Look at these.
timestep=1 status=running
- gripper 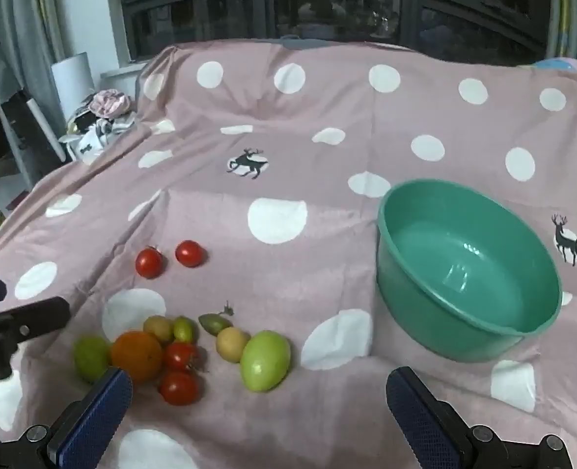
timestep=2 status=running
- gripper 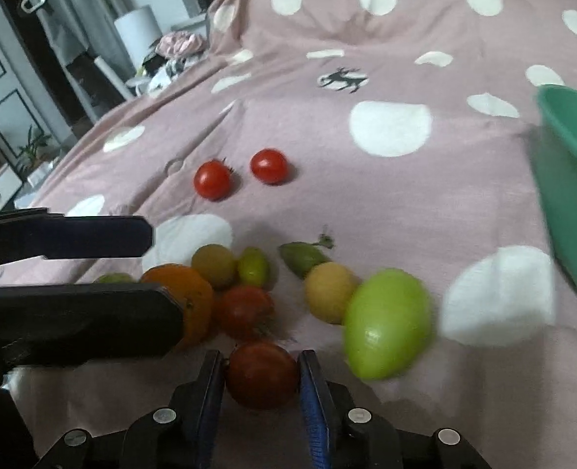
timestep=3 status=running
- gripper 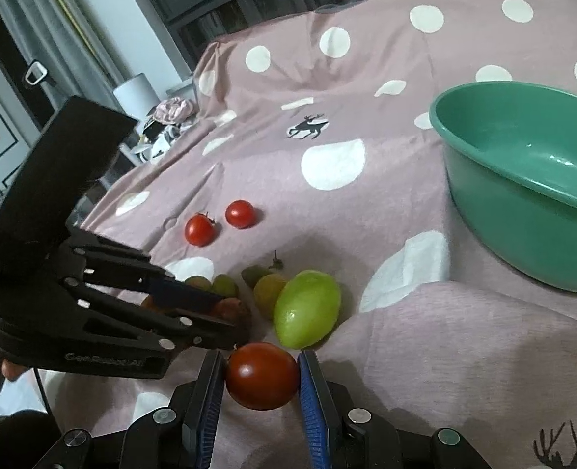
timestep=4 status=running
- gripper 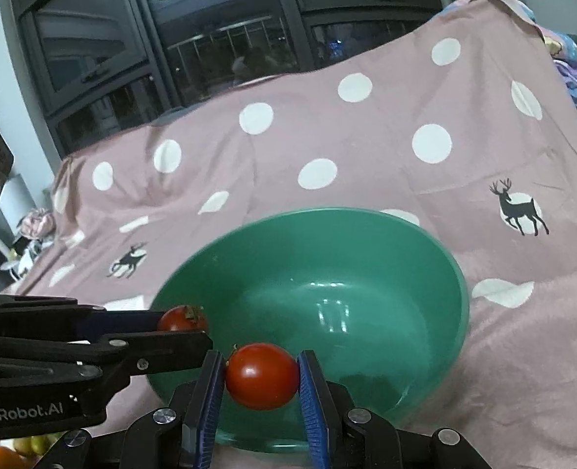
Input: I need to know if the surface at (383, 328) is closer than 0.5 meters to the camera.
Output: Yes
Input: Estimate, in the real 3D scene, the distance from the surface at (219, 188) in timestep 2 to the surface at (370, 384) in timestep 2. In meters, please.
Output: Approx. 0.174 meters
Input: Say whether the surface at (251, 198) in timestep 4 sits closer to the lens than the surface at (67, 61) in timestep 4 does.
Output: Yes
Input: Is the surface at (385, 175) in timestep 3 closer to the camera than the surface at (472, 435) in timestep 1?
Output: No
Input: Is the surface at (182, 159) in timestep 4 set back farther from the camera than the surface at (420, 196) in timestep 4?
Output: Yes
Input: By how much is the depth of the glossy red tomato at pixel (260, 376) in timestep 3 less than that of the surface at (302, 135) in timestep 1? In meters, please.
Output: 0.507 meters
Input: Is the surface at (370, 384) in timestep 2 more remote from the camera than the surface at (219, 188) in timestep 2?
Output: No
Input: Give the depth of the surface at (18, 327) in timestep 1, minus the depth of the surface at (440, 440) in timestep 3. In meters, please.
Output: 0.040 meters
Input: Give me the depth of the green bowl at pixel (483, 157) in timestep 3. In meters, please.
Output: Approx. 0.125 meters
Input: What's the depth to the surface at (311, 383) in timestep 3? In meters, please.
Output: Approx. 0.091 meters
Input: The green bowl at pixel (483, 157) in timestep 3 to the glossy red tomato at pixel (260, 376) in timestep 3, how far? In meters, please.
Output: Approx. 0.143 meters
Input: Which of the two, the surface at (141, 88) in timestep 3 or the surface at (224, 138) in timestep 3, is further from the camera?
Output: The surface at (141, 88) in timestep 3
